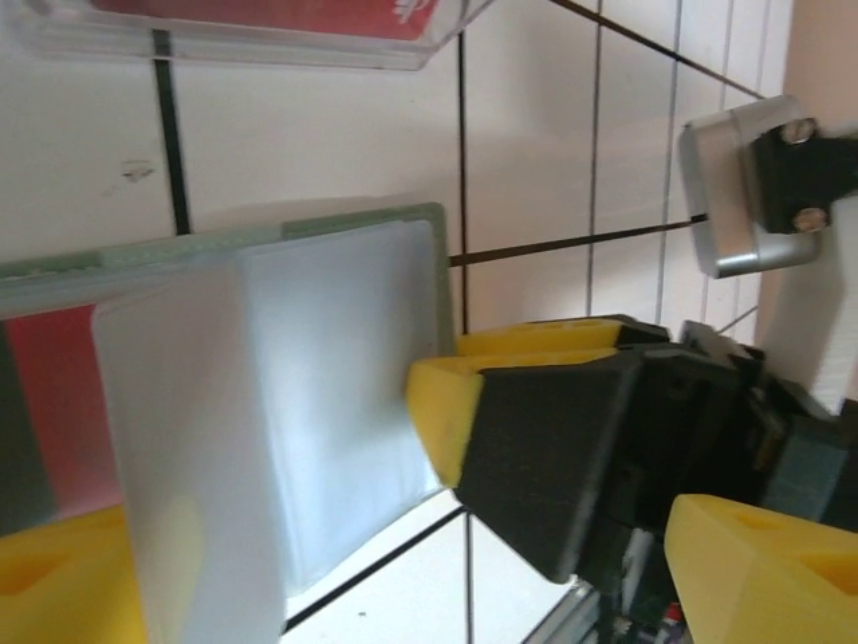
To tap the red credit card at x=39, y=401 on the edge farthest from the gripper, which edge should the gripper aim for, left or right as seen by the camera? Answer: left
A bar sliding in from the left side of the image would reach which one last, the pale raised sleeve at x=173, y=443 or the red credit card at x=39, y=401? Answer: the pale raised sleeve
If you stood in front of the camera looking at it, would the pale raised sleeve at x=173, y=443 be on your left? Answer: no
